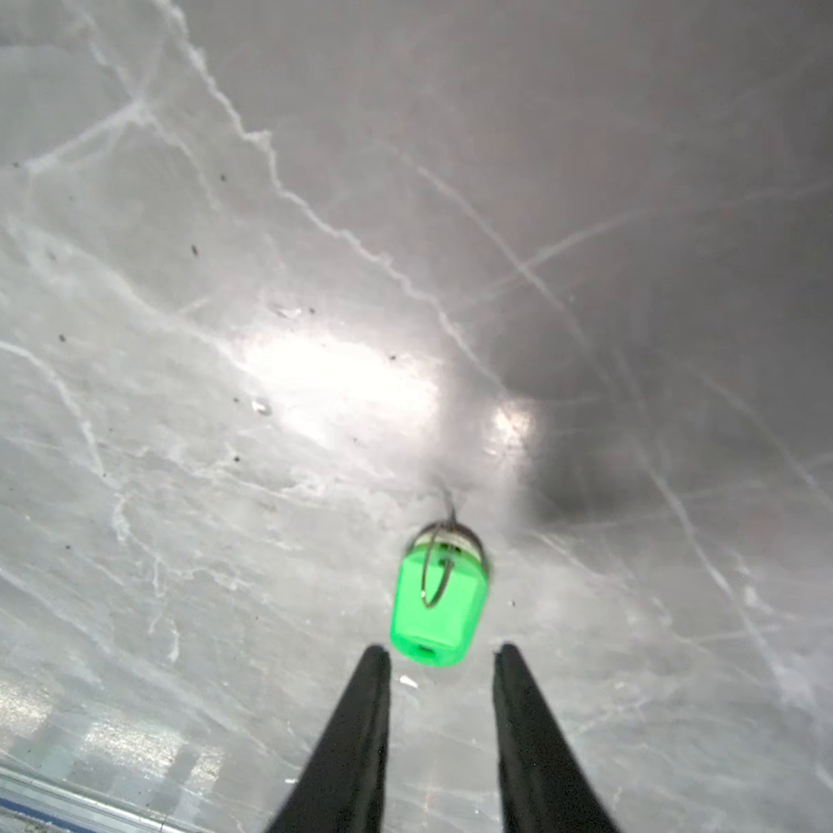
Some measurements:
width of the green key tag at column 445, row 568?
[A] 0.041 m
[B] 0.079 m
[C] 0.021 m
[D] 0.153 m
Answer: C
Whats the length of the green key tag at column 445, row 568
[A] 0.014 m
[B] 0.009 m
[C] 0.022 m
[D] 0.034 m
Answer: D
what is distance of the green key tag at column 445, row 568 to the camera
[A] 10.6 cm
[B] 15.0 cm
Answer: A
